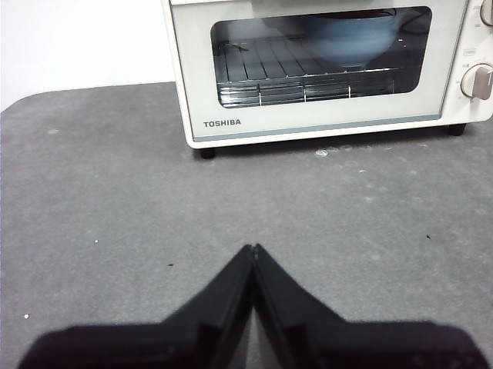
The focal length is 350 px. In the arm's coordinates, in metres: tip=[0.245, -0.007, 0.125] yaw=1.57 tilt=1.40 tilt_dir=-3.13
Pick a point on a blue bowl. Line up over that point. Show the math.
Blue bowl: pixel (350, 39)
Where the gripper would land: below the image
Offset right in the image ≈ 0.100 m
Offset up in the image ≈ 0.291 m
Image right, in the arm's axes = (cos(yaw), sin(yaw)) = (cos(1.57), sin(1.57)) = (0.001, 1.000)
Image up, in the arm's axes = (-sin(yaw), cos(yaw)) = (-1.000, 0.001)
Move = offset right · image right + offset up · image up = 0.100 · (0.001, 1.000) + 0.291 · (-1.000, 0.001) = (-0.291, 0.100) m
Goal = tip + move = (0.245, -0.007) + (-0.291, 0.100) = (-0.046, 0.093) m
Length of the move = √((-0.291)² + 0.100²) = 0.308 m
Lined up before the move (within 0.02 m)? 0.308 ≥ 0.02, so no
